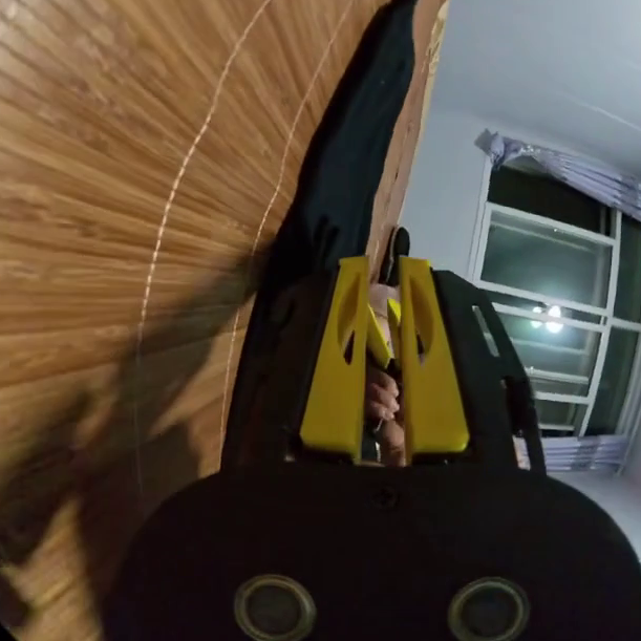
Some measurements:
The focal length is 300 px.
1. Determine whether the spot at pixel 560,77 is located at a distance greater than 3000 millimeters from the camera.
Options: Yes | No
No
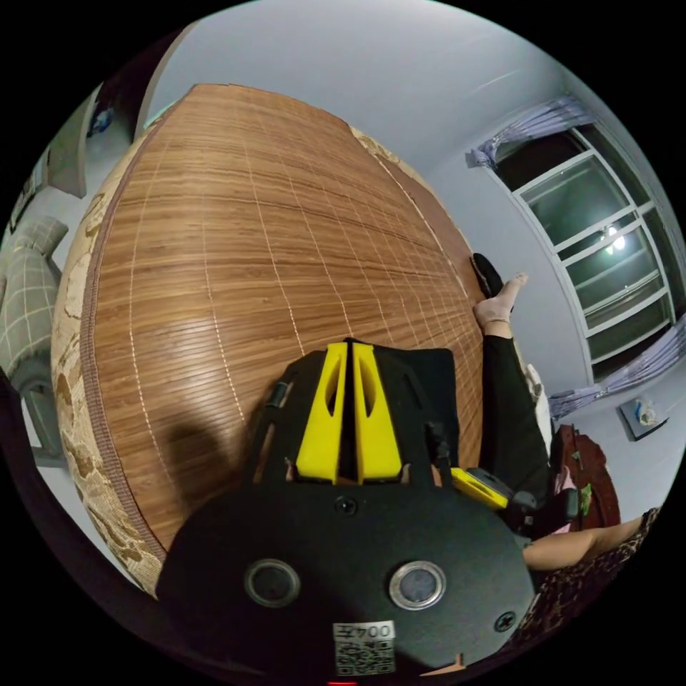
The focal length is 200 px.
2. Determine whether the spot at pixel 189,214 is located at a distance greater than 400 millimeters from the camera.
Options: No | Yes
No
